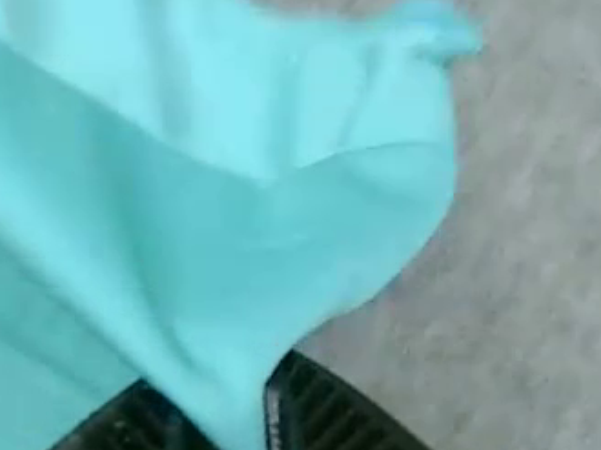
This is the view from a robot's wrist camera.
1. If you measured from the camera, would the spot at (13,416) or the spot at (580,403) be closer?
spot at (13,416)
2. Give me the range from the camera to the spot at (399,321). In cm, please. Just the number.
30.7
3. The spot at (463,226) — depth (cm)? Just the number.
32.2
